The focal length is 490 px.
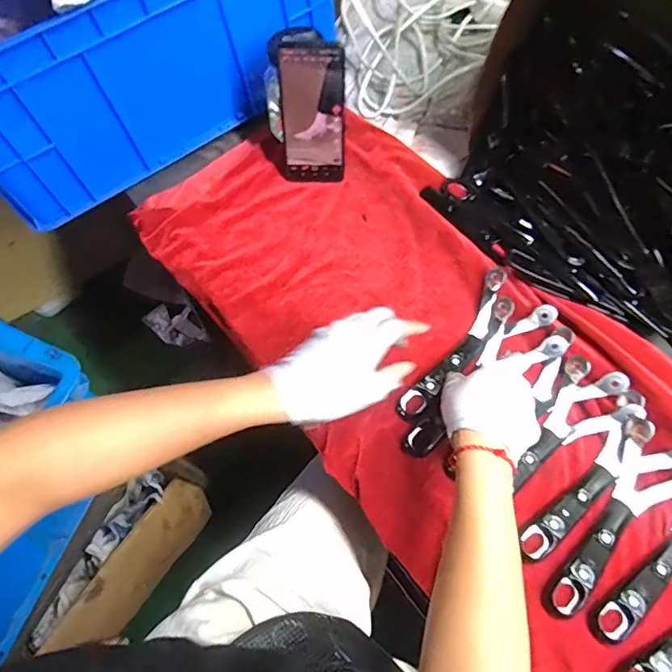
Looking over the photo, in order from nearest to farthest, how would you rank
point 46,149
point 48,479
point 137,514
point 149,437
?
point 48,479
point 149,437
point 46,149
point 137,514

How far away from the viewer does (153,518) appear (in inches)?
30.61

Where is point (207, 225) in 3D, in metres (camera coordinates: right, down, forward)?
(-0.164, -0.140, 0.629)

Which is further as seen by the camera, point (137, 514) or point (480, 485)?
point (137, 514)

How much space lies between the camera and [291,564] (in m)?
0.531

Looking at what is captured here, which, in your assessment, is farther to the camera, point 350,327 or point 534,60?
point 534,60

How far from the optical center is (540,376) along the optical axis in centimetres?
53.6

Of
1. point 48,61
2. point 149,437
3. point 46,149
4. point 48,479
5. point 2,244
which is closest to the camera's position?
point 48,479

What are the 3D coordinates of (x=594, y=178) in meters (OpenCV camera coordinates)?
(0.303, -0.185, 0.580)

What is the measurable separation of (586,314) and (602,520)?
21.9 cm

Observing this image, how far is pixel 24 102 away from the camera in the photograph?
526mm

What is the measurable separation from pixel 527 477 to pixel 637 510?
0.107m

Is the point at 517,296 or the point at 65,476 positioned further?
the point at 517,296

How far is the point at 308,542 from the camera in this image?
1.780ft

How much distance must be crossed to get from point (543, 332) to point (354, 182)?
30.9 cm

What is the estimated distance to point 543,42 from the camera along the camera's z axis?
0.547 m

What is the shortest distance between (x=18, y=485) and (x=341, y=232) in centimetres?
43.7

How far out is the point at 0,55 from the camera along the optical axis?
0.482 metres

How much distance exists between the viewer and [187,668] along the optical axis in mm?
290

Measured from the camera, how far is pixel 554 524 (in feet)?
1.517

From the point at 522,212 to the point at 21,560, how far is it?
27.22 inches

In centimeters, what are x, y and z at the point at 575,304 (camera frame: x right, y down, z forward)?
(27.3, -3.6, 56.5)

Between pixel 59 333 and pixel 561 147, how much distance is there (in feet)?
4.308
